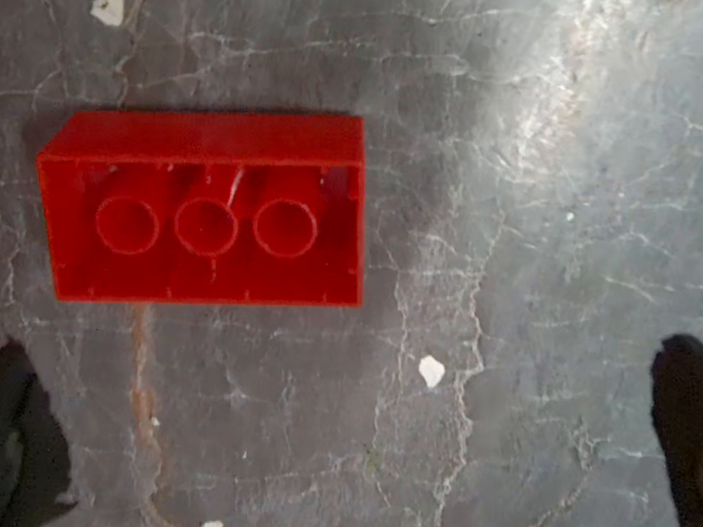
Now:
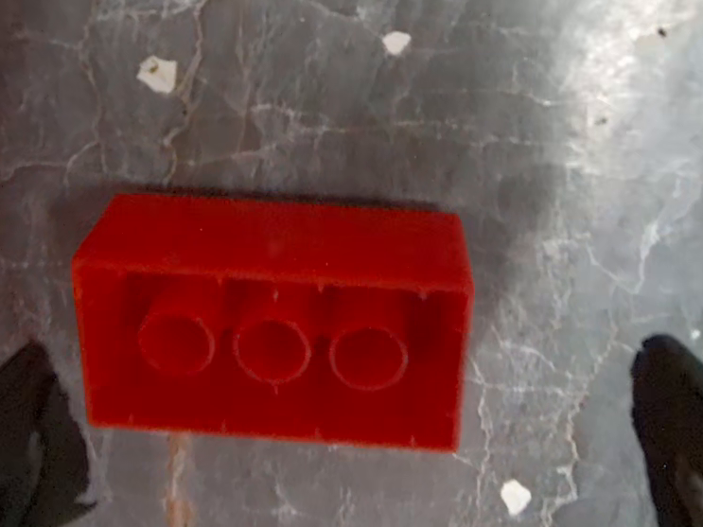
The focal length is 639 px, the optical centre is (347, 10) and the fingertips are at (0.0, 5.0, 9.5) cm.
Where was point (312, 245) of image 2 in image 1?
[238, 137]
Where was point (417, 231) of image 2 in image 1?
[327, 126]
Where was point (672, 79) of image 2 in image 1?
out of view
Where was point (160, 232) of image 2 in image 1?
[111, 135]
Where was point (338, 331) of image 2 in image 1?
[259, 207]
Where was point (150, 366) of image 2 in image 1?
[106, 246]
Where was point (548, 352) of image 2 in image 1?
[449, 238]
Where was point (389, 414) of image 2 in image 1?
[304, 276]
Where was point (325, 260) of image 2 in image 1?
[247, 148]
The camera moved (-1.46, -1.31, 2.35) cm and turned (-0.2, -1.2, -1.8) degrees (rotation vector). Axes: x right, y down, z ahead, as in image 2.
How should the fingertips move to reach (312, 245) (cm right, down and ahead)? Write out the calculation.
Same point in image 1: (238, 137)
Lens distortion: small
Corrected for the turn = (238, 137) rotated by (0.2, 1.2, 1.8) degrees = (248, 131)
Parallax in y = 131 − 245 = -114 px
Pixels from centre = 131 − 10 = 121 px
Depth = (focal length × move down − pixels from centre × move ahead) ÷ parallax = (639 × (-1.31) − 121 × 2.35) ÷ (-114) = (-837.09 − 284.35) ÷ (-114) = -1121.44 ÷ (-114) = 9.8 cm
Right of the camera ≈ -0.5 cm
Down from the camera ≈ 3.4 cm
From the fingertips = (right, down, depth) − fingertips = (-0.5, 3.4, 9.8) − (0.0, 5.0, 9.5) = (-0.5, -1.6, 0.3) cm
Would the fingertips close on that exact spot? maybe
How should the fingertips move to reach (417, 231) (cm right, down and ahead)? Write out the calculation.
Same point in image 1: (327, 126)
Lens distortion: small
Corrected for the turn = (327, 126) rotated by (0.2, 1.2, 1.8) degrees = (337, 123)
Parallax in y = 123 − 231 = -108 px
Pixels from centre = 123 − 10 = 113 px
Depth = (focal length × move down − pixels from centre × move ahead) ÷ parallax = (639 × (-1.31) − 113 × 2.35) ÷ (-108) = (-837.09 − 265.55) ÷ (-108) = -1102.64 ÷ (-108) = 10.2 cm
Right of the camera ≈ 1.1 cm
Down from the camera ≈ 3.3 cm
From the fingertips = (right, down, depth) − fingertips = (1.1, 3.3, 10.2) − (0.0, 5.0, 9.5) = (1.1, -1.7, 0.7) cm
Would the fingertips close on that exact spot? maybe
